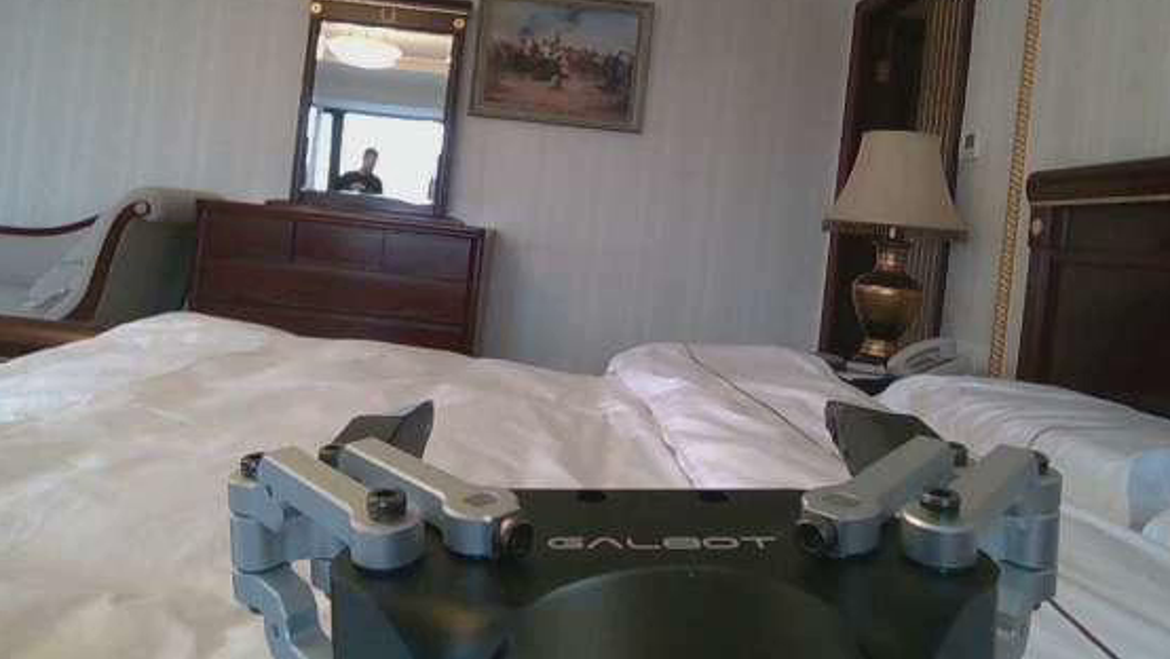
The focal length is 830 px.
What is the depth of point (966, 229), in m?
2.462
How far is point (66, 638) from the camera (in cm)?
55.5
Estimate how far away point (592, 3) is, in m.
3.838
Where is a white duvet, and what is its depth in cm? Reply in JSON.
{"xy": [79, 459], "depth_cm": 85.6}
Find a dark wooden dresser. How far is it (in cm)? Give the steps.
Pixel: (317, 273)
Opposite edges: (197, 256), (478, 289)
Apparent span = √((478 - 197)² + (289 - 256)²) = 283 px
Actual span ≈ 113.3 cm
Distance = focal length × actual span / apparent span = 830 × 113.3 / 283 = 332.3 cm
